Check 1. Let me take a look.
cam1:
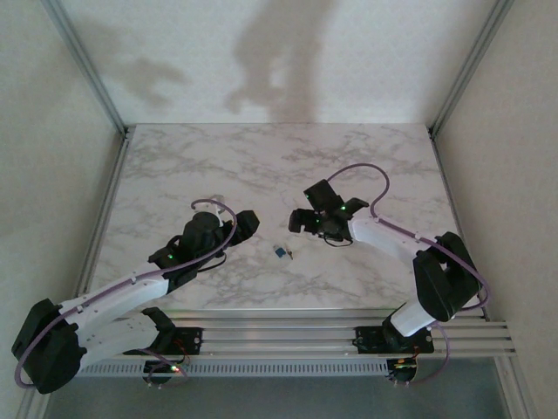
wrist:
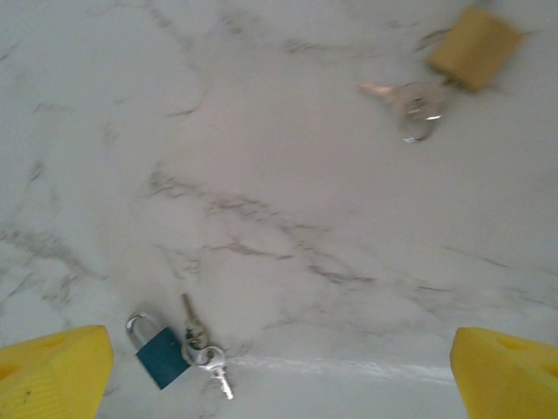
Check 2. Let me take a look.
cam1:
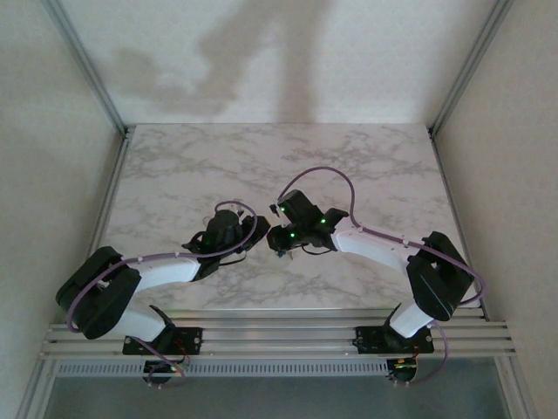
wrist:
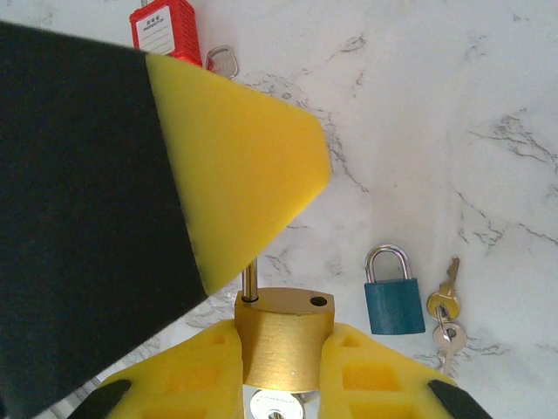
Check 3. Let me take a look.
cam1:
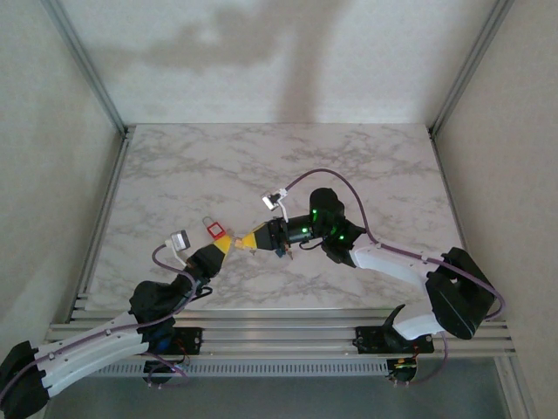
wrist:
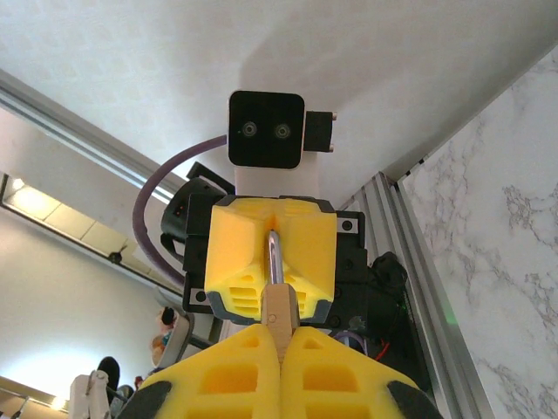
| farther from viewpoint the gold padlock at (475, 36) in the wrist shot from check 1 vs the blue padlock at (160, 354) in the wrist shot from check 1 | blue padlock |
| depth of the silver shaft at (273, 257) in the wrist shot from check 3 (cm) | 11 |
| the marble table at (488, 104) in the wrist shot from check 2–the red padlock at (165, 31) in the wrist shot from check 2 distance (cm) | 18 |
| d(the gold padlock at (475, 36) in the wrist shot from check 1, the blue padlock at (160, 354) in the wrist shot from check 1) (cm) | 20 |
